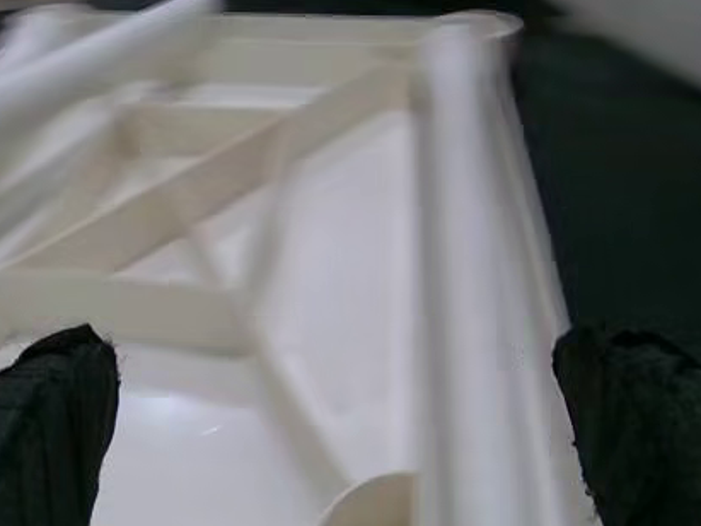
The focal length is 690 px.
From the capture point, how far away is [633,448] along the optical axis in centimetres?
8.5

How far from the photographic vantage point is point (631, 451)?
85 millimetres

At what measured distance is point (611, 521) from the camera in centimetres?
8.9

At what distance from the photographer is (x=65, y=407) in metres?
0.079

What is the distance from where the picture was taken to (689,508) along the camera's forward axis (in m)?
0.075

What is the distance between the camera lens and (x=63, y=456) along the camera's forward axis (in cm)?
7.8

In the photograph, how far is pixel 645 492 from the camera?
8.3cm

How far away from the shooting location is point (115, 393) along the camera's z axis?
3.94 inches

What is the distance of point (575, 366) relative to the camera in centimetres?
10.0
